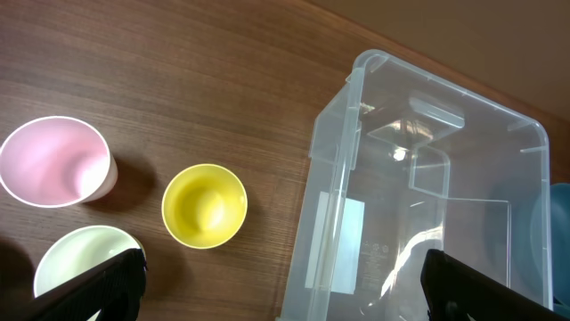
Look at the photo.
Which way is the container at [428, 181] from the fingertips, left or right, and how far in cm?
22.3 right
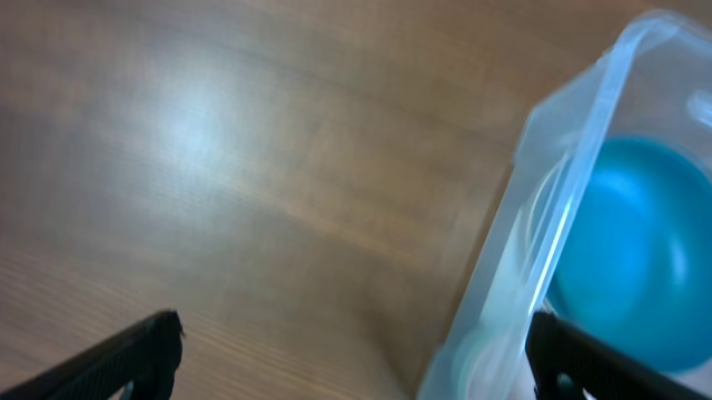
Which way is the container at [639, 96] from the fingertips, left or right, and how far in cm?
24.6 right
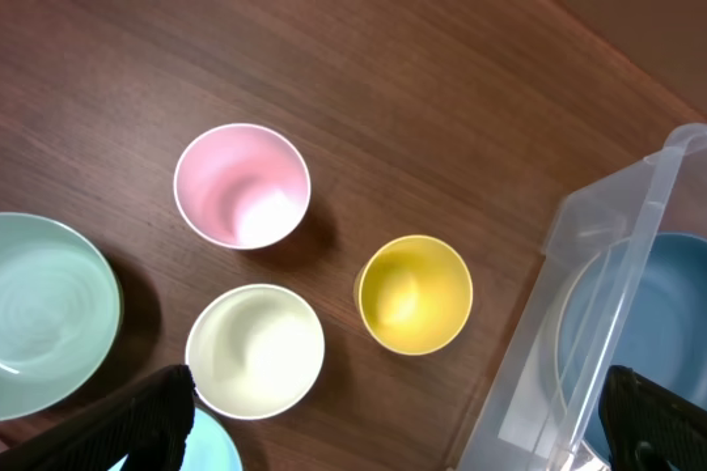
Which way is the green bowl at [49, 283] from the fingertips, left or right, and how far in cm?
24.2 left
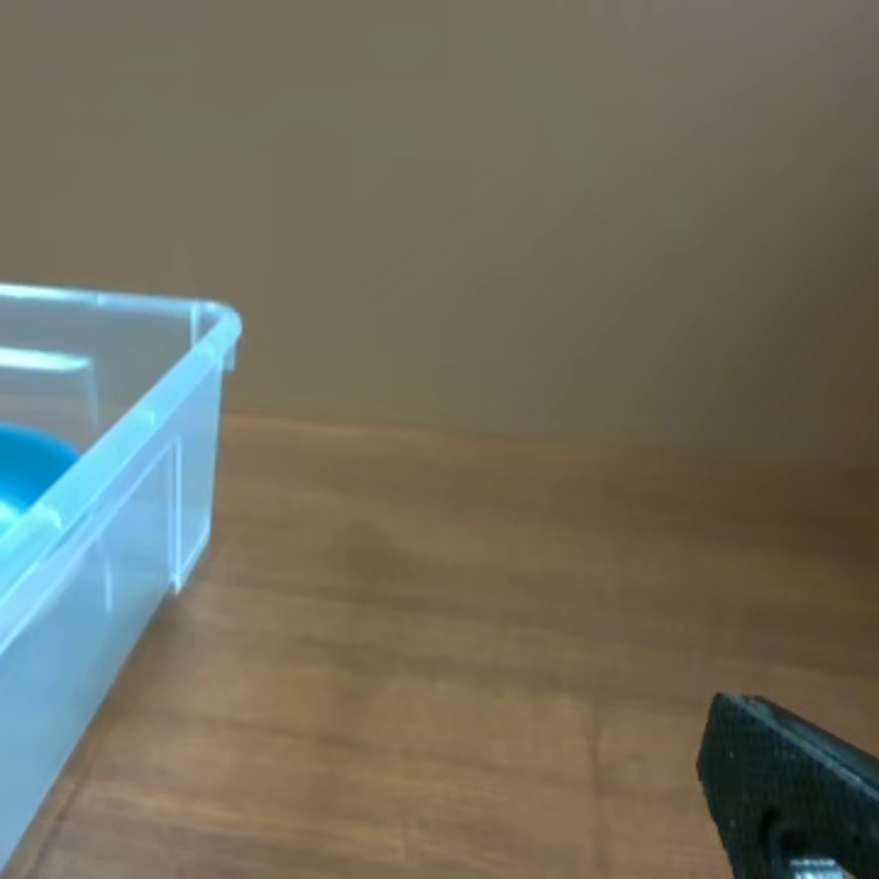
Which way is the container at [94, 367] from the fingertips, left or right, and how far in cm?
14.9 left
